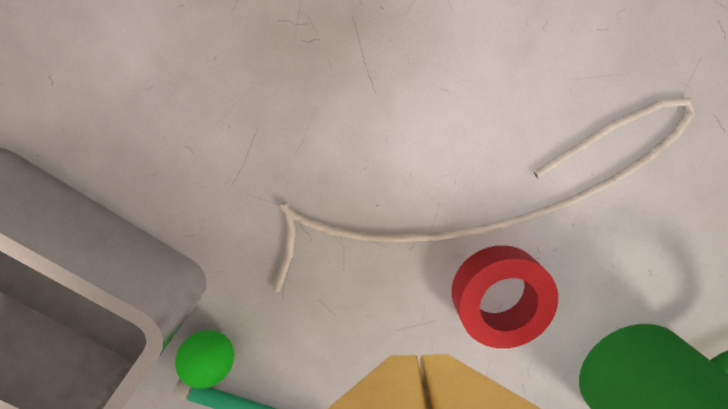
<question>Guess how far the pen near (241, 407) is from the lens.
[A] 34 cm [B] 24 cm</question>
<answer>B</answer>
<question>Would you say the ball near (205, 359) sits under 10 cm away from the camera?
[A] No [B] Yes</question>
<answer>A</answer>
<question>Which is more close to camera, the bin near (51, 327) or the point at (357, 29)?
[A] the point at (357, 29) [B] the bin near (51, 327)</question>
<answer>A</answer>
